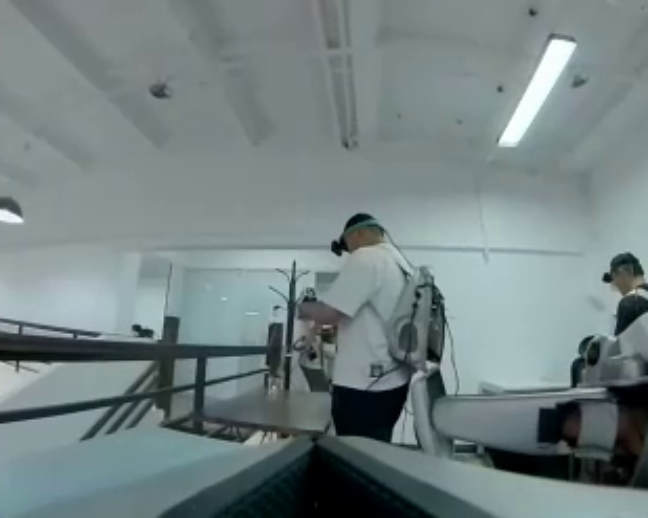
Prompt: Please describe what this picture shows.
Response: The picture shows a white-walled indoor space in which a person in a white shirt, wearing a head-mounted device and a backpack, stands near a dark railing, with another person in a cap partly visible at the right.

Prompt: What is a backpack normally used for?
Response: A backpack is normally used for carrying items on a person's back.

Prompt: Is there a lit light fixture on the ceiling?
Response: Yes, a long rectangular light fixture on the ceiling is lit.

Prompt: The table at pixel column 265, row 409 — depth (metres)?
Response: 1.49 metres.

